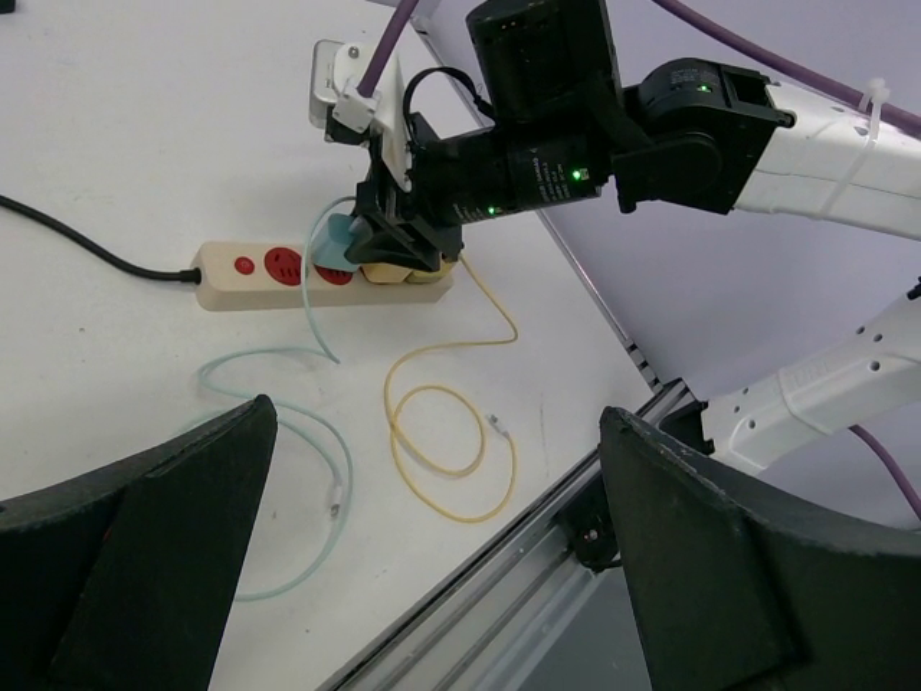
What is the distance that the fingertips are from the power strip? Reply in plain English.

The fingertips are 33.4 centimeters from the power strip.

